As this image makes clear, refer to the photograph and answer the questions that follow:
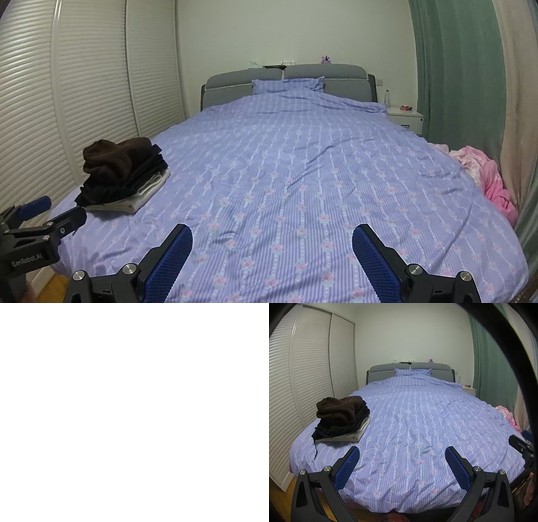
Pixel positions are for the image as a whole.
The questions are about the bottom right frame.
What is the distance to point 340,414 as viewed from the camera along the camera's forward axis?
419mm

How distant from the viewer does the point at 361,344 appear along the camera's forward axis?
2090 mm

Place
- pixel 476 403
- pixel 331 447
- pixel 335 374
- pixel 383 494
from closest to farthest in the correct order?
pixel 383 494 → pixel 331 447 → pixel 476 403 → pixel 335 374

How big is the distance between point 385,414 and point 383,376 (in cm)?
163.5

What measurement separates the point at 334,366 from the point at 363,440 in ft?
6.58

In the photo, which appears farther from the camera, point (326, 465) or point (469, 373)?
point (469, 373)

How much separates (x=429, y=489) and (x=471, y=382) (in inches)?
106.96

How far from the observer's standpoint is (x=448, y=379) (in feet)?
6.22

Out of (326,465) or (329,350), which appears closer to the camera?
(326,465)

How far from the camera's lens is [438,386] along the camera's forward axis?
5.027 feet

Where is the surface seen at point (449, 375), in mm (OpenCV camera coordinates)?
(981, -883, 1890)

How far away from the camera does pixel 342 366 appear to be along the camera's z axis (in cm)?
187.1

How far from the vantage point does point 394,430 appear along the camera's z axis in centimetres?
56.6

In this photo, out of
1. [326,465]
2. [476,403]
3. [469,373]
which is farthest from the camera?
[469,373]

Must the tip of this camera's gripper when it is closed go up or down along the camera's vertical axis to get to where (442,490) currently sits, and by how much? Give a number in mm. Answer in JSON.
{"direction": "down", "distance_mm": 200}

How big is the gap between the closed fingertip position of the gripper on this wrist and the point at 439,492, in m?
0.27

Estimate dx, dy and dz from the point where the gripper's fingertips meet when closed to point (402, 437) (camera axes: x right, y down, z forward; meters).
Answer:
(-0.001, 0.061, 0.383)

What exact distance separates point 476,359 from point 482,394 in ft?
2.82

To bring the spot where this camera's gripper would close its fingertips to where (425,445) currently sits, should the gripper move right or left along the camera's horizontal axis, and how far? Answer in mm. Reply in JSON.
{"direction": "right", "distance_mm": 102}

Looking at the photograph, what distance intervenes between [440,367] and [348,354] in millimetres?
2205

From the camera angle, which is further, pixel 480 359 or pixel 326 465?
pixel 480 359

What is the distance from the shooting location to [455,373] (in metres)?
2.11

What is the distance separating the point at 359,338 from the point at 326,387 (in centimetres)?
166.3

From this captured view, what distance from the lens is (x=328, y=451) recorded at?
404 millimetres

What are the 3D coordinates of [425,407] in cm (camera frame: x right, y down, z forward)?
(18.4, -8.6, 80.8)

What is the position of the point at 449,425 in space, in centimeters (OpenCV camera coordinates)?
(28.0, 4.2, 57.5)

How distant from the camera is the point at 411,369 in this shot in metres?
2.01
